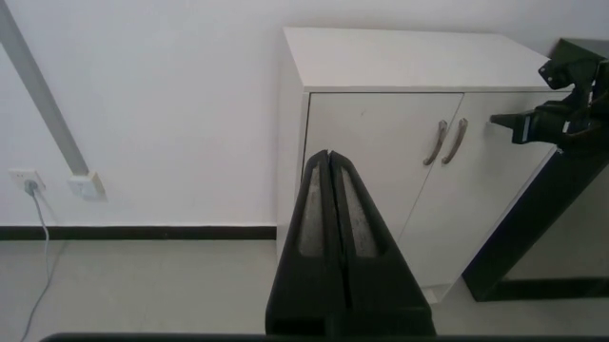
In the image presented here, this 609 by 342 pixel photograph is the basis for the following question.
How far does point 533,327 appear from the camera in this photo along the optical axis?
2.665 ft

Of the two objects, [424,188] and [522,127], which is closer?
[522,127]

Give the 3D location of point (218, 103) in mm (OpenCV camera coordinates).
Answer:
(-172, -144, 633)

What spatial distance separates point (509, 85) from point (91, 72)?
0.69 m

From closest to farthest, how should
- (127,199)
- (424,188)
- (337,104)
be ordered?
1. (337,104)
2. (424,188)
3. (127,199)

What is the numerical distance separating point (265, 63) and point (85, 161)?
474 millimetres

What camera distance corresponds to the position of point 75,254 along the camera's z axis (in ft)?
2.73

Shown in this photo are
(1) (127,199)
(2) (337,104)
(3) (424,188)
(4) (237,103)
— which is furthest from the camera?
(1) (127,199)

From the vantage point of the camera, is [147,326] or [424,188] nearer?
[424,188]

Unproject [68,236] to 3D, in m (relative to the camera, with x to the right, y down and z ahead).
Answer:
(-0.645, 0.172, 0.847)

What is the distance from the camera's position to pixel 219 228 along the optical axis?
34.20 inches

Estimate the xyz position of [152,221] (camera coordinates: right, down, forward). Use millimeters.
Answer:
(-411, 132, 848)

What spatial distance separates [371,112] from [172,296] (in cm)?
69.5

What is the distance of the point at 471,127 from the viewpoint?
1.434 feet

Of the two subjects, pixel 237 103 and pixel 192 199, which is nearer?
pixel 237 103

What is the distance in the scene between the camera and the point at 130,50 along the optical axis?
55.6 cm

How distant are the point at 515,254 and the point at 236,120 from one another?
69.8cm

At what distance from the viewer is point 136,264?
2.722ft

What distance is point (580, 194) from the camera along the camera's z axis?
573mm

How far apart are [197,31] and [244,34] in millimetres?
81

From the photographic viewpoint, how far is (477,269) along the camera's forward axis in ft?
2.73

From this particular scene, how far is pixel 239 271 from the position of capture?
0.84 m

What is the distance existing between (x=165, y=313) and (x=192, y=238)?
20.6cm
